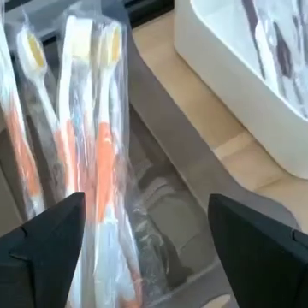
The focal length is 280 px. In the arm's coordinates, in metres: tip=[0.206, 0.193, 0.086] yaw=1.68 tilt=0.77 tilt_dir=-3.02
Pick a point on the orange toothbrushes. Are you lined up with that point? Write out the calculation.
Orange toothbrushes: pixel (84, 145)
Where the gripper would land, going straight down: (137, 240)
Error right in the image ~ -0.031 m
Error up in the image ~ 0.044 m
Image right, in the arm's axes = (cos(yaw), sin(yaw)) = (cos(1.68), sin(1.68)) = (-0.109, 0.994)
Image up, in the arm's axes = (-sin(yaw), cos(yaw)) = (-0.994, -0.109)
Move = error right * image right + error up * image up = -0.031 * (-0.109, 0.994) + 0.044 * (-0.994, -0.109) = (-0.040, -0.036) m
New position = tip + move = (0.206, 0.193) + (-0.040, -0.036) = (0.166, 0.157) m
Length of the move = sqrt((-0.040)**2 + (-0.036)**2) = 0.054 m
Lined up (within 0.02 m)? 0.054 >= 0.02, so no
